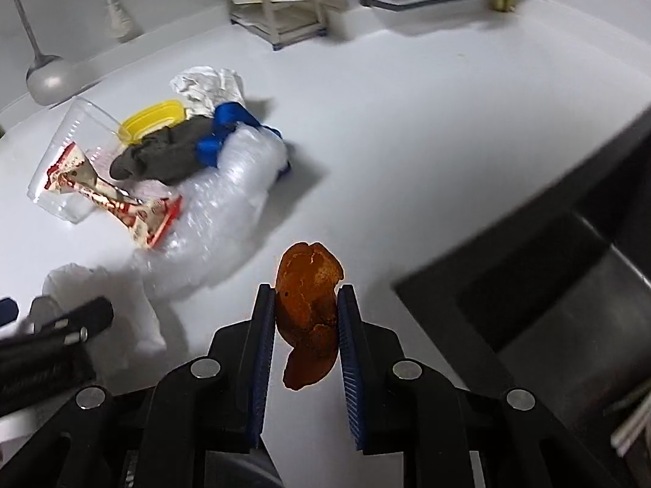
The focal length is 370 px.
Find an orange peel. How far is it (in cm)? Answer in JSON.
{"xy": [308, 303], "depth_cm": 11.6}
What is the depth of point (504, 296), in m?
0.182
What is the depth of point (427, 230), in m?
0.219
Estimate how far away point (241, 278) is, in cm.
21.8
